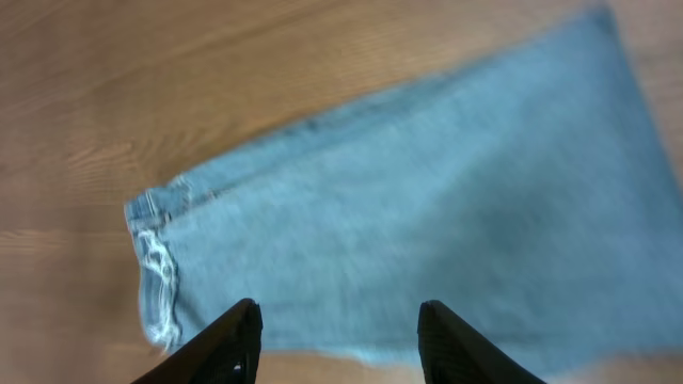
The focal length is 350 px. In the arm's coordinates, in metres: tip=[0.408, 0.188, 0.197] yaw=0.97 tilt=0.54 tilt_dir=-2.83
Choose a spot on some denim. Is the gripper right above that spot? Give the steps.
Denim: pixel (473, 191)
Going straight down, the gripper lands at: (448, 208)
Error right in the picture: about 0.019 m
Error up in the picture: about 0.015 m
Picture right, in the arm's axes = (cos(yaw), sin(yaw)) = (cos(0.97), sin(0.97)) = (0.565, 0.825)
Picture up, in the arm's axes = (-sin(yaw), cos(yaw)) = (-0.825, 0.565)
Move = error right * picture right + error up * picture up = 0.019 * (0.565, 0.825) + 0.015 * (-0.825, 0.565) = (-0.002, 0.024) m
New position = tip + move = (0.408, 0.188) + (-0.002, 0.024) = (0.406, 0.212) m
Length of the move = sqrt((-0.002)^2 + 0.024^2) = 0.024 m
Lined up (within 0.02 m)? 0.024 >= 0.02, so no
